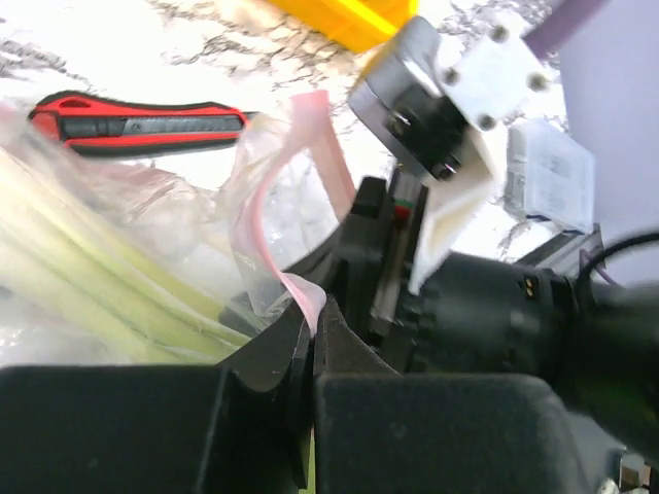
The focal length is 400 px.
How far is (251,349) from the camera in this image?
89mm

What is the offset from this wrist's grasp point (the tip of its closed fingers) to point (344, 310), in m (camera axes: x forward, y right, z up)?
(0.003, 0.011, -0.003)

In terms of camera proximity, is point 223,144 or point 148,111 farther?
point 223,144

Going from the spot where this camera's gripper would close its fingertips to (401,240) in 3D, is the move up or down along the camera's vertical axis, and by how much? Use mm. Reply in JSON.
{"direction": "up", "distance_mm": 23}

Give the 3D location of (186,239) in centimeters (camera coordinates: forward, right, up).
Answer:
(29.7, -10.7, 0.9)

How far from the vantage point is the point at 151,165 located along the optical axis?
0.289m

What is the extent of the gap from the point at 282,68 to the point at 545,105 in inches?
19.88

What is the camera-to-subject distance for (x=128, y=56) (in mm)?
281

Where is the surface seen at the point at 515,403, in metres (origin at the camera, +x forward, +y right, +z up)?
(0.031, 0.014, -0.012)

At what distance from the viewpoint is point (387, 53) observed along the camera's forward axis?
10.9 centimetres

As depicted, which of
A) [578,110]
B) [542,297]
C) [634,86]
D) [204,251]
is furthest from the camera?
[578,110]

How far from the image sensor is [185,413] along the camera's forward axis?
32 millimetres

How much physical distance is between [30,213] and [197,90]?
0.484 ft

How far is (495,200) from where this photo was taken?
0.561 m

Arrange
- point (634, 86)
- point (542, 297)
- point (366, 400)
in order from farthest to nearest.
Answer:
point (634, 86) → point (542, 297) → point (366, 400)

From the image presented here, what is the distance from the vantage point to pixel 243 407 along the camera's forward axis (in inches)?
1.63

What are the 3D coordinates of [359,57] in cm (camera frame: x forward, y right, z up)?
(41.3, 2.8, 20.1)

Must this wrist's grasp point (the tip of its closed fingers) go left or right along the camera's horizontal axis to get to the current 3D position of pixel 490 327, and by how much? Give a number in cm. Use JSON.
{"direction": "right", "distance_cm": 6.4}

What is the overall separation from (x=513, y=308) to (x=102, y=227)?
0.802ft

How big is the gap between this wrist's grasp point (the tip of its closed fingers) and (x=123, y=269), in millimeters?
163

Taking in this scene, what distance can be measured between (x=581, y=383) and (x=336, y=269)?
0.091 m

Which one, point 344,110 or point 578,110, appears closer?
point 344,110

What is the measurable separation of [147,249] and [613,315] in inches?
10.50

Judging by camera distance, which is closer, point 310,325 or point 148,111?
point 310,325

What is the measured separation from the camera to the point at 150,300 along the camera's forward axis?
0.254 meters

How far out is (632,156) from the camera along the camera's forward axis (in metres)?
0.680

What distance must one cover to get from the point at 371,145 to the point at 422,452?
41.2 centimetres
